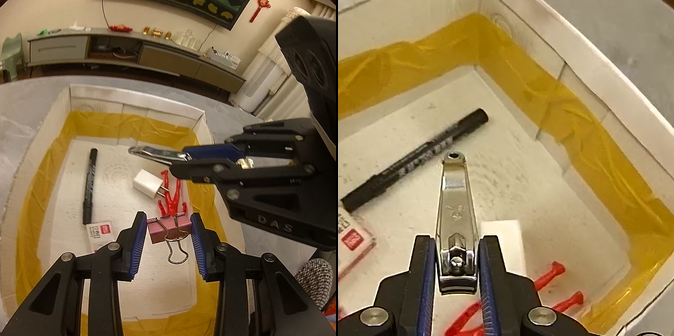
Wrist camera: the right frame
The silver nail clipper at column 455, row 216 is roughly 1.4 cm across.
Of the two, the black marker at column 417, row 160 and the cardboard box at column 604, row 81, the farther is the black marker.
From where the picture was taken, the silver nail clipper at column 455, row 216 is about 13.2 cm away.
